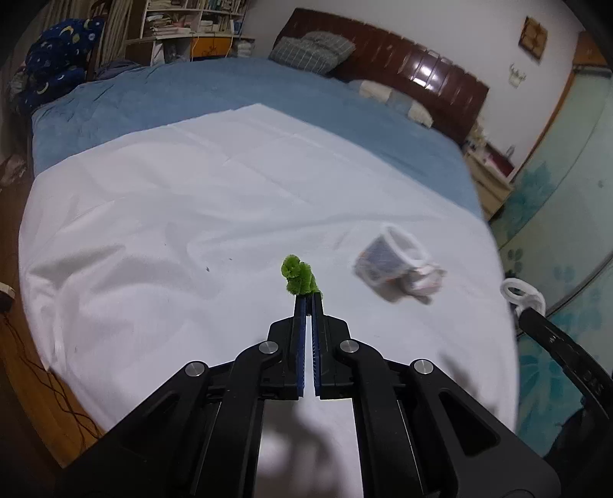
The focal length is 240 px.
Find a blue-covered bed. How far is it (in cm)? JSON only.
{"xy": [215, 91], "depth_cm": 63.4}
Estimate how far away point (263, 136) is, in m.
0.46
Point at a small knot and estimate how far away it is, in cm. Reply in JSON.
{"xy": [298, 277], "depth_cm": 11.7}
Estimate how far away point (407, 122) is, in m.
1.10
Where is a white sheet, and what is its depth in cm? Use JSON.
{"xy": [191, 214], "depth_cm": 24.5}
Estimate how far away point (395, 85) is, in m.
1.41
